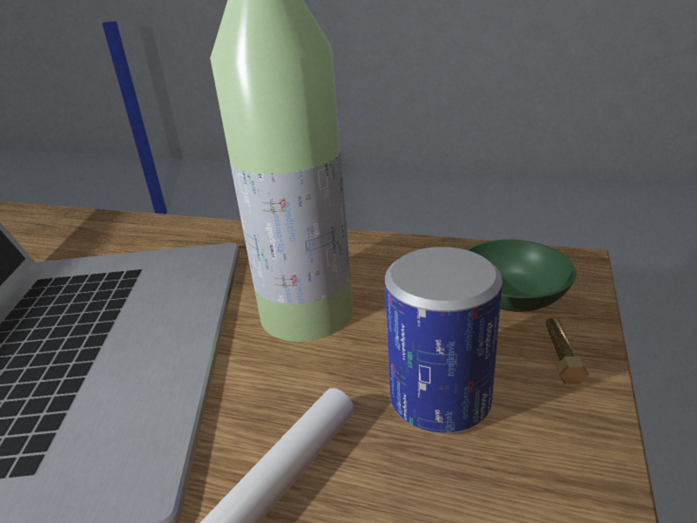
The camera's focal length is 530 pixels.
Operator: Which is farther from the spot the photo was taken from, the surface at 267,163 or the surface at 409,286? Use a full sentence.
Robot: Checking the surface at 267,163 against the surface at 409,286, the farther from the camera turns out to be the surface at 267,163.
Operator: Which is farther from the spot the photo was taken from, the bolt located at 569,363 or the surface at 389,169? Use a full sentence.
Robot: Checking the bolt located at 569,363 against the surface at 389,169, the farther from the camera turns out to be the surface at 389,169.
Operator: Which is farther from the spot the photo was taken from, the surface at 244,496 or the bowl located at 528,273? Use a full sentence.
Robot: Checking the surface at 244,496 against the bowl located at 528,273, the farther from the camera turns out to be the bowl located at 528,273.
